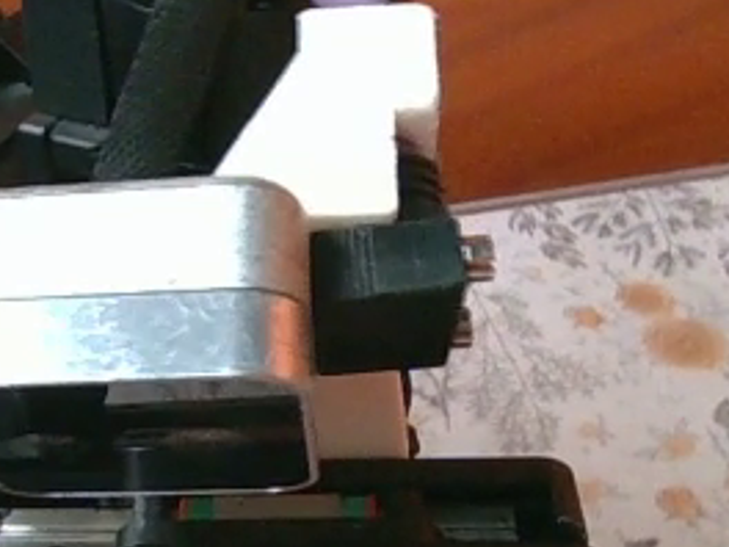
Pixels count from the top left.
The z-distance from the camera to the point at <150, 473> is 12.7 centimeters.
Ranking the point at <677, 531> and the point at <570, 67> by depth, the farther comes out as the point at <570, 67>.
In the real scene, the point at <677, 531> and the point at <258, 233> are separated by 44.9 centimeters, point to point.
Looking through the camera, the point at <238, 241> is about 10.6 centimeters away.
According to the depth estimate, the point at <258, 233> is 10.7 centimeters from the camera.
